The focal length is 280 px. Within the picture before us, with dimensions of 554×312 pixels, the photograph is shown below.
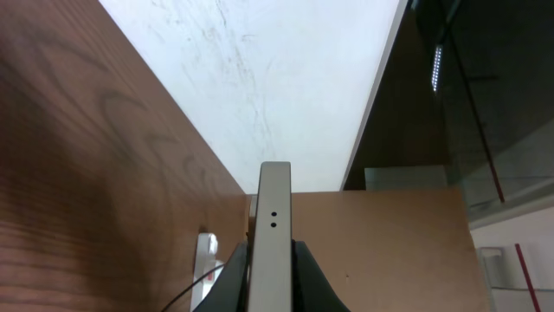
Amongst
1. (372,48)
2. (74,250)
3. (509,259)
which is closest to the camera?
(74,250)

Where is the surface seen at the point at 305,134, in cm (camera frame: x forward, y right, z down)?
(65.9, 6.3, -5.1)

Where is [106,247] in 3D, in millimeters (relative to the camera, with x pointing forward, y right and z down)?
(333, -207, 108)

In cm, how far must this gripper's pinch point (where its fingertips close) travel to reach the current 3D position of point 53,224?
27.4

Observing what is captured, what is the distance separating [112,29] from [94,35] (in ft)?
0.121

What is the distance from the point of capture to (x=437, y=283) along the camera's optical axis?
842mm

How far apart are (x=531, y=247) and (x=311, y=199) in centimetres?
221.8

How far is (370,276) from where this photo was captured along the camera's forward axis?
887 millimetres

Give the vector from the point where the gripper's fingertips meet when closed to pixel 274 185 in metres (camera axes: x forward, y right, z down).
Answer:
(0.001, -0.001, -0.024)

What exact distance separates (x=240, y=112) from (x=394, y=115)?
688 mm

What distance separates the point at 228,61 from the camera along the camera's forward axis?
433mm

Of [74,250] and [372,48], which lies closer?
[74,250]

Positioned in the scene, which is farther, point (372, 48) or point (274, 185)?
point (372, 48)

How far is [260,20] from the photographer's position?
36.2 cm

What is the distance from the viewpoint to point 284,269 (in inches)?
2.85

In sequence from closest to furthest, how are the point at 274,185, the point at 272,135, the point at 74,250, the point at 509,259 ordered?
the point at 274,185
the point at 74,250
the point at 272,135
the point at 509,259

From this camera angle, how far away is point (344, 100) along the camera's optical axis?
53.0 cm

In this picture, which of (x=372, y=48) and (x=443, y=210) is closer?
(x=372, y=48)

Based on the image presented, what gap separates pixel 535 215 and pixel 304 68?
169.2 centimetres

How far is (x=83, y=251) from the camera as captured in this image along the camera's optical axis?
299 millimetres

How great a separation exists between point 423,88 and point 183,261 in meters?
1.006

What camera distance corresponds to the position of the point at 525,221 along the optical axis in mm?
1558

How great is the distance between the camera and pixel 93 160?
1.043 feet

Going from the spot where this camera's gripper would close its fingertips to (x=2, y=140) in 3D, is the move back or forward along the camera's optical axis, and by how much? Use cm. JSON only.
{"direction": "forward", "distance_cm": 12.6}

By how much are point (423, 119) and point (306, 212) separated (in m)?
0.574

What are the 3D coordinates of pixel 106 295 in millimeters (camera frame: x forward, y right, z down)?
(333, -206, 166)

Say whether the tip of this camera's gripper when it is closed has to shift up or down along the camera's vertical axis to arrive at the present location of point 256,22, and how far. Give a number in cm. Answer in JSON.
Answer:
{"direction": "up", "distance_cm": 20.9}
